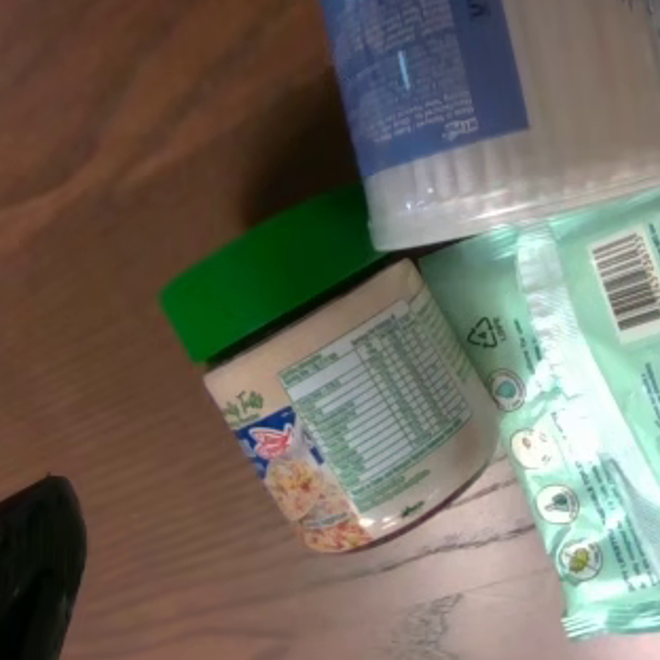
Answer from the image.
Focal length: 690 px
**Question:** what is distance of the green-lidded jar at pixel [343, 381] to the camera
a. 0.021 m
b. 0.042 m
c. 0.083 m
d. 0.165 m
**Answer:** d

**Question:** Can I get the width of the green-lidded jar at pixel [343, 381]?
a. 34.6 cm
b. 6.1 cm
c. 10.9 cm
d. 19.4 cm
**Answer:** b

